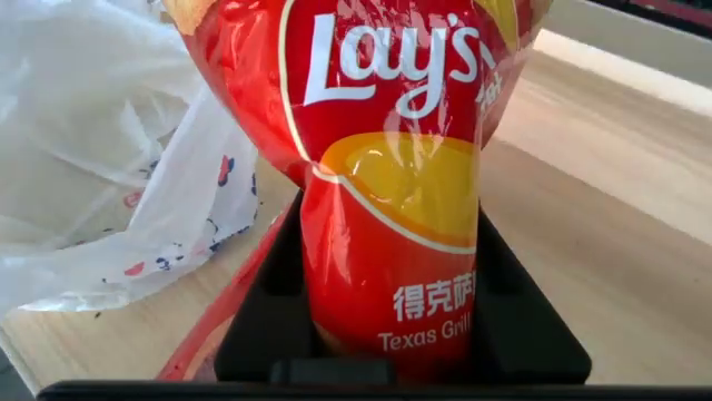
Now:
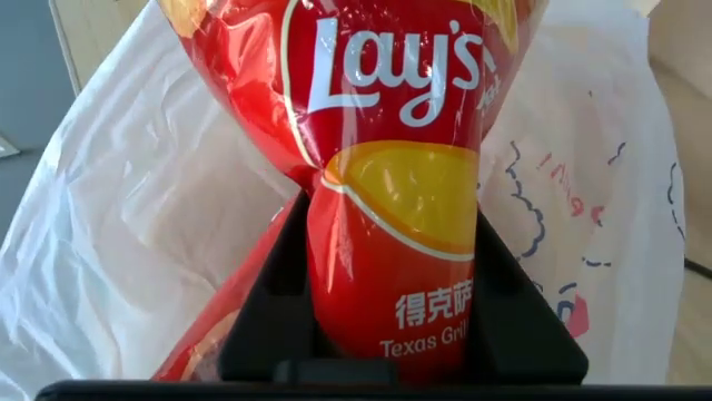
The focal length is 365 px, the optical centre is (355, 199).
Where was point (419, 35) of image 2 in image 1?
moved
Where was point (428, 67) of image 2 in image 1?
moved
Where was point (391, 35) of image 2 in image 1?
moved
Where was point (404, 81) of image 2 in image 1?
moved
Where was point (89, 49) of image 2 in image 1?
out of view
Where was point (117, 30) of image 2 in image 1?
out of view
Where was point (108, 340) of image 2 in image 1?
out of view
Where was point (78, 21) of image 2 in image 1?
out of view
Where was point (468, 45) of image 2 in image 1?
on the gripper
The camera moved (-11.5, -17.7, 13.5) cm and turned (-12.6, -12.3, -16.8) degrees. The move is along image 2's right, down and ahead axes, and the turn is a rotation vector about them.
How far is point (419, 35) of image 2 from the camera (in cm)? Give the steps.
Same point in image 1: it moved, so can't triangulate
Estimated depth ≈ 6.0 cm
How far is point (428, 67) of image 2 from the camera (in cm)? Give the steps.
Same point in image 1: it moved, so can't triangulate
Estimated depth ≈ 6.0 cm
